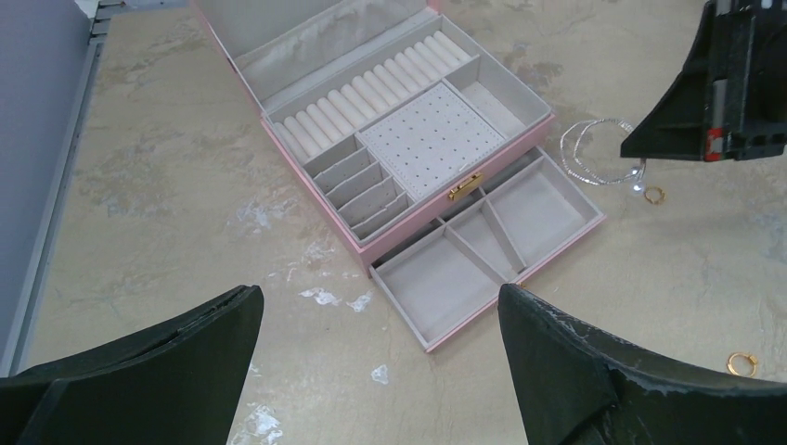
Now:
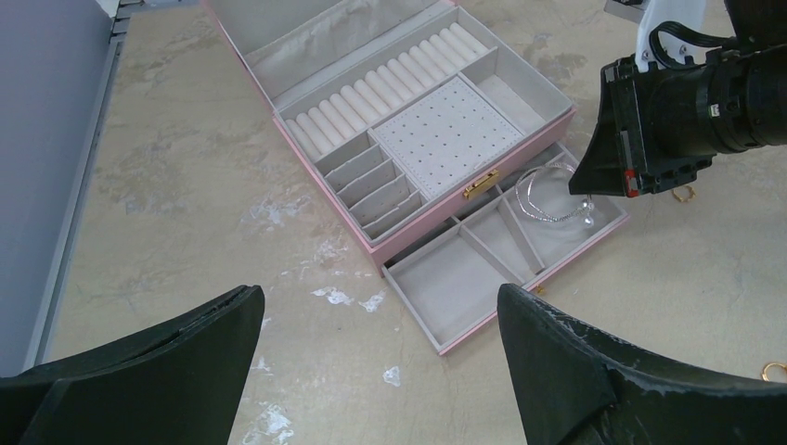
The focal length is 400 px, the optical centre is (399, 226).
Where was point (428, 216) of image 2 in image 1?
[415, 217]
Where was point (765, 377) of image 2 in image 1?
[731, 367]
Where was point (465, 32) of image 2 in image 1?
[448, 40]
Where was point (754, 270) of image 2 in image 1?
[720, 267]
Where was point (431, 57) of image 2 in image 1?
[416, 64]
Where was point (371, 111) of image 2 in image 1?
[358, 115]
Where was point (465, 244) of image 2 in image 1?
[450, 244]
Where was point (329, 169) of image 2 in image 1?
[318, 171]
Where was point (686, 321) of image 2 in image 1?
[659, 316]
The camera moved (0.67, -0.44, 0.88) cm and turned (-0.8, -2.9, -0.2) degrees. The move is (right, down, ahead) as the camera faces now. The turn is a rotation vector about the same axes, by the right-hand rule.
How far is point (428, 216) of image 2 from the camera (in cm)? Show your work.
Same point in image 1: (415, 217)
Lens distortion: small
Without the rotation = (415, 217) rotated by (0.8, 2.9, 0.2) degrees = (435, 211)
Parallax in x = 435 - 428 = 7 px, too small to triangulate
Estimated depth: about 33.8 cm
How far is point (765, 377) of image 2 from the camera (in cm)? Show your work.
Same point in image 1: (731, 367)
Lens distortion: small
Without the rotation = (731, 367) rotated by (0.8, 2.9, 0.2) degrees = (764, 368)
Parallax in y = 368 - 377 = -9 px, too small to triangulate
Estimated depth: about 33.4 cm
